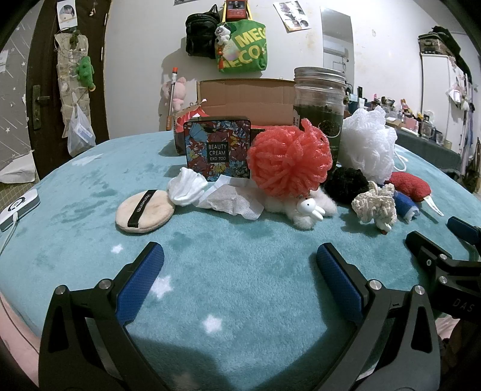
Q1. Scanning this photo from top to bottom, which do you reach first, the metal-lidded jar or the white cotton wad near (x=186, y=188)?
A1. the metal-lidded jar

Q2. Suppose a straight sweep across the picture passes the white cotton wad and then the red puff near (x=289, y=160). Does it end on the left or right side?
A2. right

Q3. Sorting detections by x ascending, would the metal-lidded jar come after or before an object sitting exactly at the image centre?
A3. after

Q4. If the white cotton wad were tagged 'large' and the red puff tagged 'small', would the tags be wrong?
A4. yes

Q5. After turning the image a quarter turn clockwise, would the white cotton wad sit below or above the red puff?
A5. above

Q6. If you covered the half of the photo that doesn't show the metal-lidded jar, which half would stay visible, left or right?
A6. right

